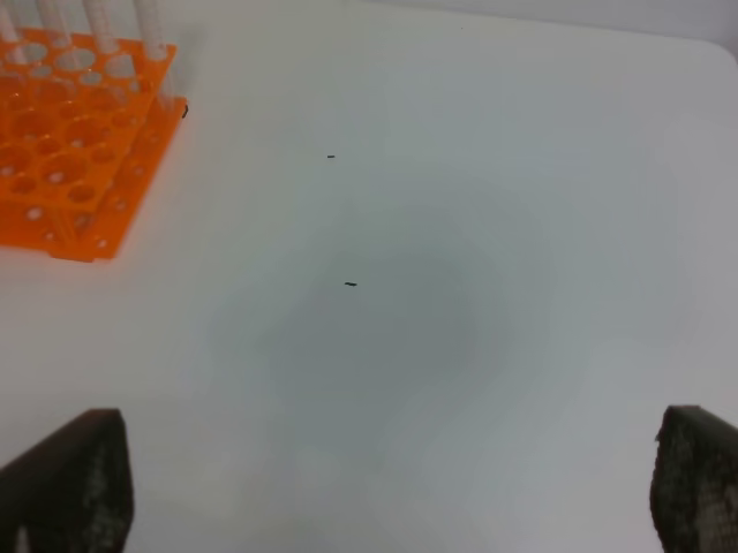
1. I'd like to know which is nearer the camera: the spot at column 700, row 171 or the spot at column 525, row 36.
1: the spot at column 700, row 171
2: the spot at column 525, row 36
1: the spot at column 700, row 171
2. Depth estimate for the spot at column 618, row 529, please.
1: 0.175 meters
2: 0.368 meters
2: 0.368 meters
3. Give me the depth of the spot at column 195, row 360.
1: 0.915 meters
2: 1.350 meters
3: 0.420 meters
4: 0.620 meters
3: 0.420 meters
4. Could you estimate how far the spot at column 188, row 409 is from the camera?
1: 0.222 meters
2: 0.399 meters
2: 0.399 meters
